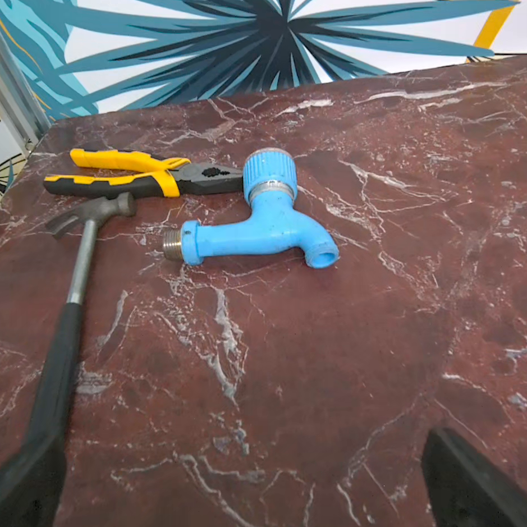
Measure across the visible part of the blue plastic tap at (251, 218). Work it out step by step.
True span ≈ 6.7 cm
Edge pixels: (250, 254), (253, 153)
Span in pixels = √((253 - 250)² + (254 - 153)²) = 101 px
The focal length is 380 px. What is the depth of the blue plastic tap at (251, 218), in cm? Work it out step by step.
Distance = focal length × true span / span in pixels = 380 × 6.7 / 101 = 25.2 cm
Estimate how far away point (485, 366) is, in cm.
18.3
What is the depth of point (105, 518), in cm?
16.6
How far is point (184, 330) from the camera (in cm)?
22.3
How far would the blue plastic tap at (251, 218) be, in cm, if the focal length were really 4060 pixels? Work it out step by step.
Distance = focal length × true span / span in pixels = 4060 × 6.7 / 101 = 269.3 cm
